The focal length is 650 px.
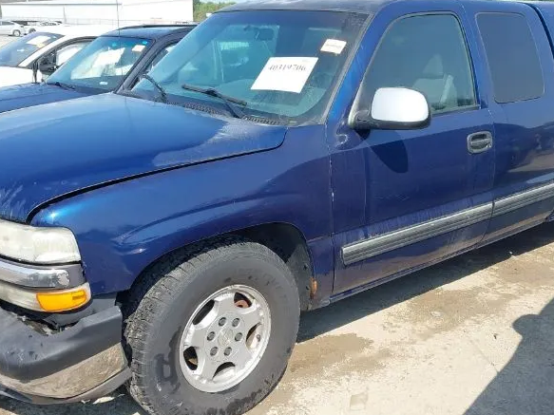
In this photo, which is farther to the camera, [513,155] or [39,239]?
[513,155]

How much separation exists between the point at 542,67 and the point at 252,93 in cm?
213

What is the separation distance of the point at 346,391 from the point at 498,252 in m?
2.52

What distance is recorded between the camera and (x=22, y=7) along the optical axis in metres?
62.8

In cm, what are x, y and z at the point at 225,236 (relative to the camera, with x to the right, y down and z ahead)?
(-22, 13, 285)

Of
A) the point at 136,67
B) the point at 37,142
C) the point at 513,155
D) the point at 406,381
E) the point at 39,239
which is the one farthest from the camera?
the point at 136,67

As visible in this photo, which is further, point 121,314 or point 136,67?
point 136,67

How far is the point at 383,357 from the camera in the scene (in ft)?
11.7

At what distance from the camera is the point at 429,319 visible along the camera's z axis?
157 inches

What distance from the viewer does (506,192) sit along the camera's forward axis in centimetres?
400

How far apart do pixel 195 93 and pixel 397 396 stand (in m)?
1.88

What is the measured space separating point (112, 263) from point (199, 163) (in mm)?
548

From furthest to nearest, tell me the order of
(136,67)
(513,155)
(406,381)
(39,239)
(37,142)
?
(136,67) > (513,155) > (406,381) > (37,142) > (39,239)

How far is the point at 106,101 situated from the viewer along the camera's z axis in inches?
142

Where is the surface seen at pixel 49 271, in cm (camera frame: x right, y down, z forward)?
(-81, 23, 236)

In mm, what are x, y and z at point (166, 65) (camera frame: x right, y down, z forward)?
(-654, -849, 3890)

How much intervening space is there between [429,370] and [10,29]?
49.7m

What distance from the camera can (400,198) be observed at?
3383 millimetres

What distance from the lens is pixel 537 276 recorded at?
4712 millimetres

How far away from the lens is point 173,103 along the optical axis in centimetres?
348

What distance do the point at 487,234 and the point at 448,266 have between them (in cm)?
87

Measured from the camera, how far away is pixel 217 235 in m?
2.81

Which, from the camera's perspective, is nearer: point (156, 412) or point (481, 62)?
point (156, 412)
